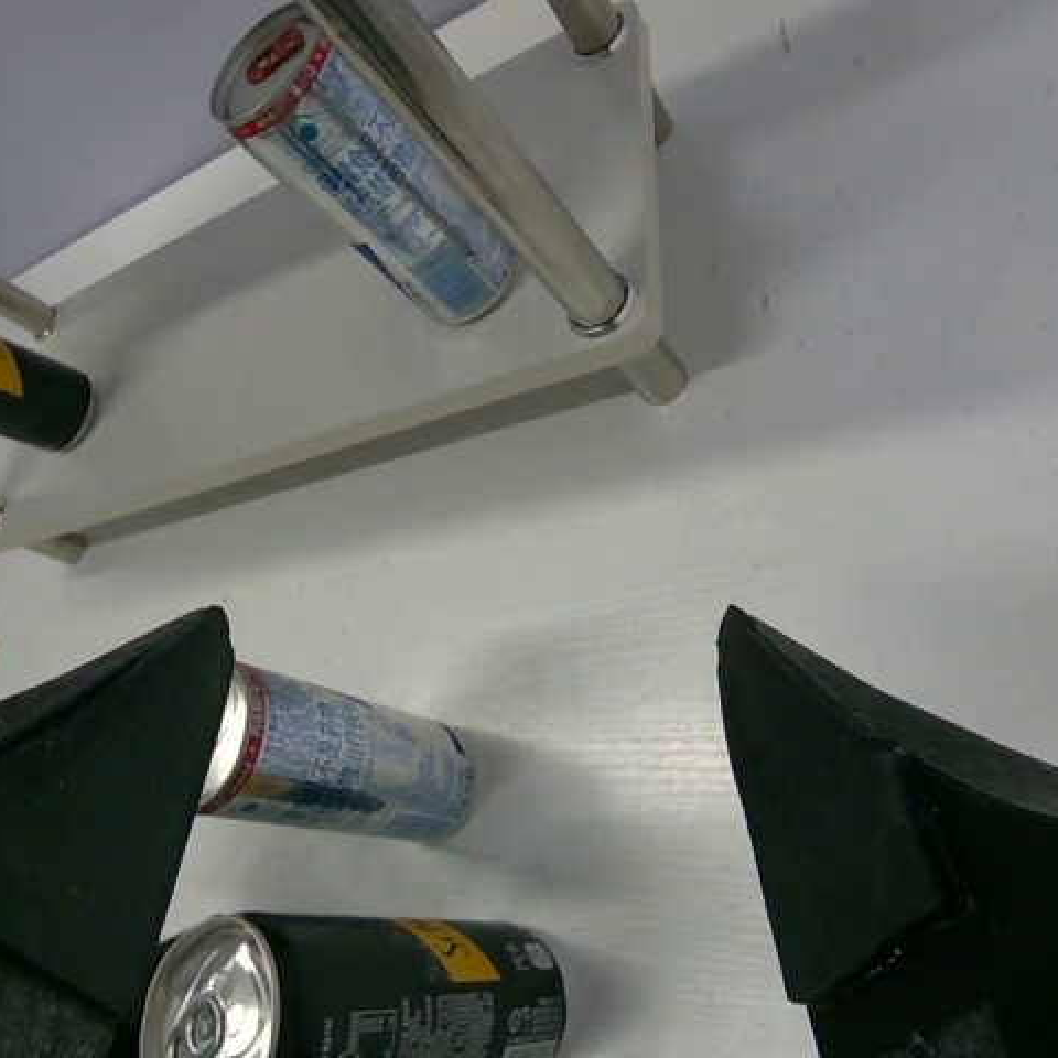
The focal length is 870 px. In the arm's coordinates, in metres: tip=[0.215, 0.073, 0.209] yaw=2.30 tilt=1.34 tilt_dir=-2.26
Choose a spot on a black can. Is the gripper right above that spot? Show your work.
Black can: at (351, 1003)
Spot straight below the gripper: (807, 775)
Error right in the picture ≈ -0.094 m
Error up in the picture ≈ -0.068 m
Picture right, in the arm's axes = (cos(yaw), sin(yaw)) = (cos(2.30), sin(2.30)) = (-0.666, 0.746)
Picture up, in the arm's axes = (-sin(yaw), cos(yaw)) = (-0.746, -0.666)
Move = error right * picture right + error up * picture up = -0.094 * (-0.666, 0.746) + (-0.068) * (-0.746, -0.666) = (0.113, -0.025) m
New position = tip + move = (0.215, 0.073) + (0.113, -0.025) = (0.328, 0.048) m
Distance to move = sqrt(0.113^2 + (-0.025)^2) = 0.116 m
Lined up (within 0.02 m)? 0.116 >= 0.02, so no
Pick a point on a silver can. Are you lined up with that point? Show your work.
Silver can: at (340, 757)
Spot straight below the gripper: (807, 775)
Error right in the picture ≈ -0.138 m
Error up in the picture ≈ 0.006 m
Picture right, in the arm's axes = (cos(yaw), sin(yaw)) = (cos(2.30), sin(2.30)) = (-0.666, 0.746)
Picture up, in the arm's axes = (-sin(yaw), cos(yaw)) = (-0.746, -0.666)
Move = error right * picture right + error up * picture up = -0.138 * (-0.666, 0.746) + 0.006 * (-0.746, -0.666) = (0.087, -0.107) m
New position = tip + move = (0.215, 0.073) + (0.087, -0.107) = (0.302, -0.034) m
Distance to move = sqrt(0.087^2 + (-0.107)^2) = 0.138 m
Lined up (within 0.02 m)? 0.138 >= 0.02, so no
